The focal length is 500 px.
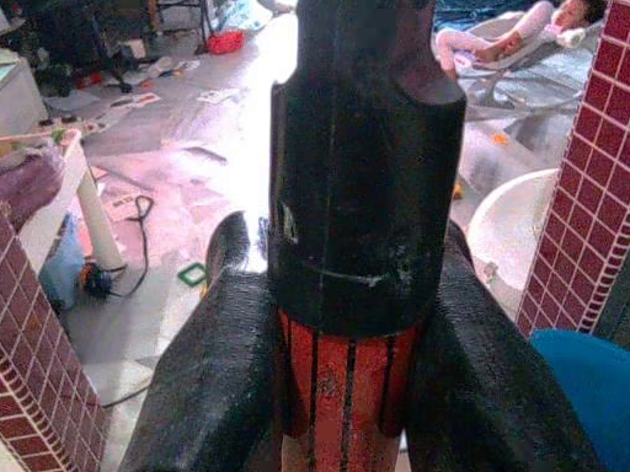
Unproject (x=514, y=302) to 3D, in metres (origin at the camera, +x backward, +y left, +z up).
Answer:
(-1.168, -0.460, -0.154)

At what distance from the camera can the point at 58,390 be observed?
2.643 feet

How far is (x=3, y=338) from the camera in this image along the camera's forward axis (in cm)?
65.7

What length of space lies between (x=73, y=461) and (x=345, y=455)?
2.999ft

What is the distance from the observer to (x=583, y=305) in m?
0.843

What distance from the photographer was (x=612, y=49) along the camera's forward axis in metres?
0.698

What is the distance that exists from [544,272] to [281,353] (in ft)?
3.199

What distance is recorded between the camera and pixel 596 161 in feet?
2.498

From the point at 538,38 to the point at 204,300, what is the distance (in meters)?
2.179

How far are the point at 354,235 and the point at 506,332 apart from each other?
27mm

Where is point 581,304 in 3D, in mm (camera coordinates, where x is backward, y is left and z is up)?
(-846, -443, -113)

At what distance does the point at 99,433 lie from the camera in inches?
37.13

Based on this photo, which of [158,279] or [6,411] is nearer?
[6,411]

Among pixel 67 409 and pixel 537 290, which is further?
pixel 537 290

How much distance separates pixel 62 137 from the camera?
1.138 m

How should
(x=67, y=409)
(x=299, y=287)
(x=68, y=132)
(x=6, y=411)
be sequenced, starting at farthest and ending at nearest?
(x=68, y=132), (x=67, y=409), (x=6, y=411), (x=299, y=287)

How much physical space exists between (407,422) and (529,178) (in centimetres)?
132.4

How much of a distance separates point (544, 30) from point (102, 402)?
197.0 cm

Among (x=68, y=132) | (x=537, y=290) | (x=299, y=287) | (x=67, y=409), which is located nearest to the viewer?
(x=299, y=287)

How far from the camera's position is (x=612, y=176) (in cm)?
73.4

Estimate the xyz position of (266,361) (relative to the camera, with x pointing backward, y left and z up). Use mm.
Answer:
(-63, 6, -16)

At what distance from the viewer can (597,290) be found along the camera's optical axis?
2.647ft
